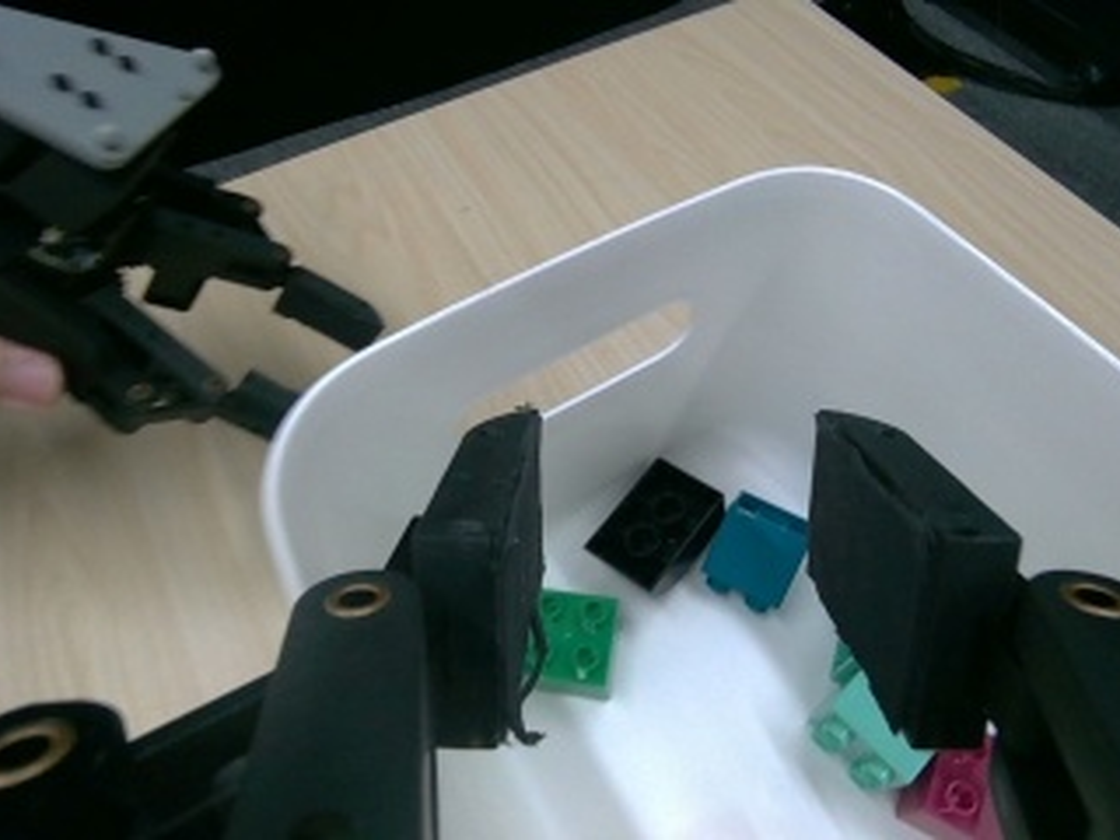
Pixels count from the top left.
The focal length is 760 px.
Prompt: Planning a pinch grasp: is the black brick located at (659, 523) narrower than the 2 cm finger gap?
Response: No.

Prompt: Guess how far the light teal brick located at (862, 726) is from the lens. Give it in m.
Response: Approximately 0.238 m.

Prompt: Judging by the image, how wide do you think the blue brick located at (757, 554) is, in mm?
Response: Close to 33 mm.

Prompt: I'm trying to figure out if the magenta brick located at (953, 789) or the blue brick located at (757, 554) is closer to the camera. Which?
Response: That's the magenta brick.

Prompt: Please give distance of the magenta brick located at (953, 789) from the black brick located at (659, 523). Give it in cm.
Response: Straight line: 12.6 cm.

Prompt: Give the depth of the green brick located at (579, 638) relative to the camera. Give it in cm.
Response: Looks like 26.6 cm.

